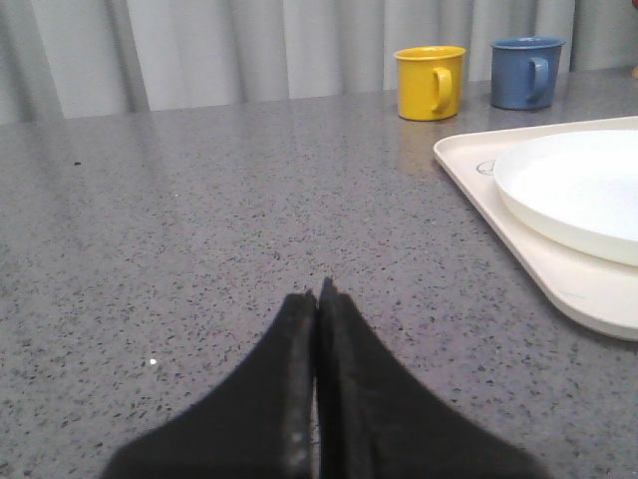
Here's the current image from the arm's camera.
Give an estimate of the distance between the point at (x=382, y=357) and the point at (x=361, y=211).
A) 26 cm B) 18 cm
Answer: A)
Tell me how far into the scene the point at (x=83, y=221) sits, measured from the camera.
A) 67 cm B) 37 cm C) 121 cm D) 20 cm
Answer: B)
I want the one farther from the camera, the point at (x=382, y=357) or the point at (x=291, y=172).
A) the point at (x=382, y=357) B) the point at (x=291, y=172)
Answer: B)
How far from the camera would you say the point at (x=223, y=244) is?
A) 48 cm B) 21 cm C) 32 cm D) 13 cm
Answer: C)
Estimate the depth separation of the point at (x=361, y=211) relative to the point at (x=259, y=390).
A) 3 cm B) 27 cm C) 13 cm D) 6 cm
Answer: B)
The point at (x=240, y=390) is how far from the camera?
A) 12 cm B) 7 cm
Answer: B)
